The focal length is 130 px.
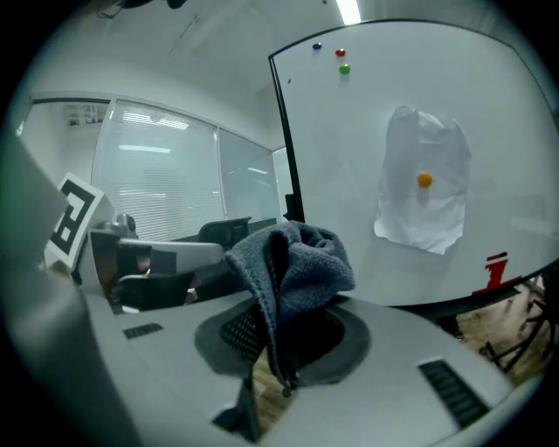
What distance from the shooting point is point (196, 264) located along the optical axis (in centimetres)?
11.5

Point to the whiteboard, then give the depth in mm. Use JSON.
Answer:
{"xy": [366, 157], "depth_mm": 233}

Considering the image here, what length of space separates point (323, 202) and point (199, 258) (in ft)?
0.861

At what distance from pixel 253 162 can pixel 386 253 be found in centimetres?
224.6

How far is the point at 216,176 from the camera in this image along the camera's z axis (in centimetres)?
148.0

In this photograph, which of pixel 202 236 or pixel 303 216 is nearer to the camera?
pixel 303 216

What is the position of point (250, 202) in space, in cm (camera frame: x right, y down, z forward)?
(-51.1, -30.4, 196.9)

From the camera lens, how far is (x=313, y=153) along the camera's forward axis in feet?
0.944

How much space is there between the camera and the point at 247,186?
1935mm

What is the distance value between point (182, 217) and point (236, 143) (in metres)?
1.334

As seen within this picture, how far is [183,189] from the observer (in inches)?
45.22

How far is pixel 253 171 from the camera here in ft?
6.748

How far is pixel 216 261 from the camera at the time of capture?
131mm

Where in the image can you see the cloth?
[293, 262]

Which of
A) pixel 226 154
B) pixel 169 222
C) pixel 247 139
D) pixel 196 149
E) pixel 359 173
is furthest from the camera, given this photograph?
pixel 247 139

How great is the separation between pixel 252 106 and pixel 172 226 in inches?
100.16

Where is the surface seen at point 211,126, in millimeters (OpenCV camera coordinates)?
(-947, -1277, 1381)

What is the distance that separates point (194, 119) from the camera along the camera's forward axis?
1.168m
